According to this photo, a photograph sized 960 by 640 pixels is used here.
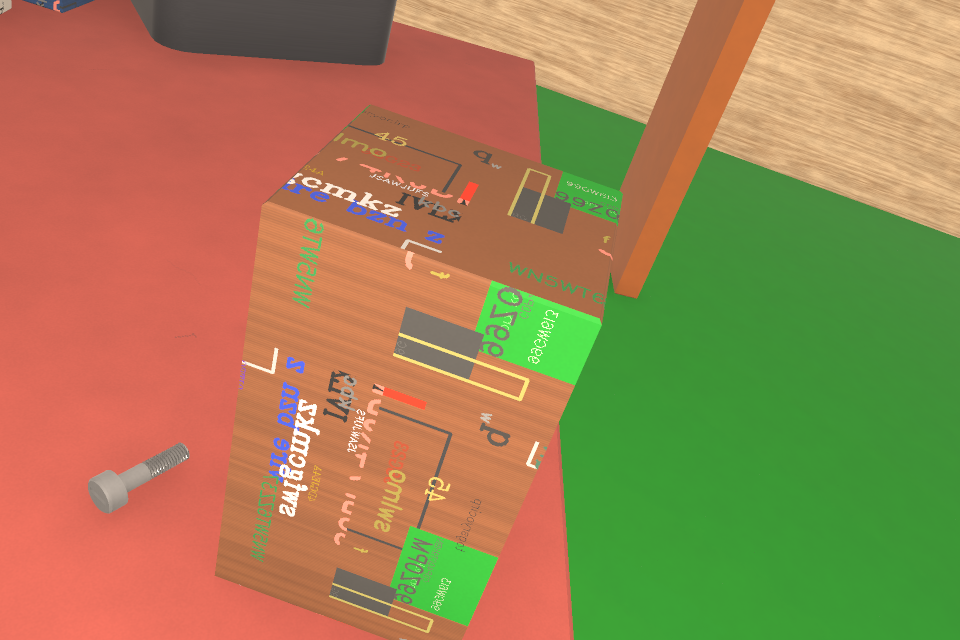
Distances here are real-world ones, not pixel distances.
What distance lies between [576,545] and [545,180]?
1.271 m

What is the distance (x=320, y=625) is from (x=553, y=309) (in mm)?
124

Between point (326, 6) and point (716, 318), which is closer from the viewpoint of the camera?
point (326, 6)

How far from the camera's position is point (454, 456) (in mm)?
183

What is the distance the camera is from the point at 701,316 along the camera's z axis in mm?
2143

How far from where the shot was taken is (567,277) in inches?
6.53

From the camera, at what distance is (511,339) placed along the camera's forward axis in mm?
163

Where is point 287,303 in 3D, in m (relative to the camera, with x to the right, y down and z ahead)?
(-0.041, -0.003, 0.170)

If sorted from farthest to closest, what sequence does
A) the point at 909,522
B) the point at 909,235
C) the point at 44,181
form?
the point at 909,235 > the point at 909,522 > the point at 44,181

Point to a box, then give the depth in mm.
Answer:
(406,370), 172 mm

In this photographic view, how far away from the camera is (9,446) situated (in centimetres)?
24.3

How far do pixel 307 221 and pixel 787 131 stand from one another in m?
3.322

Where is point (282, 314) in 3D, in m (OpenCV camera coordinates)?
(-0.042, -0.001, 0.172)

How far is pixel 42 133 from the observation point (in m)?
0.389

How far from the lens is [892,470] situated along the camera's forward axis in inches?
71.50

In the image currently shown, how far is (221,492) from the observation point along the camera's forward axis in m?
0.250

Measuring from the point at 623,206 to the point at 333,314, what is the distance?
2126 millimetres

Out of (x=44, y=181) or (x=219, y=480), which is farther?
(x=44, y=181)
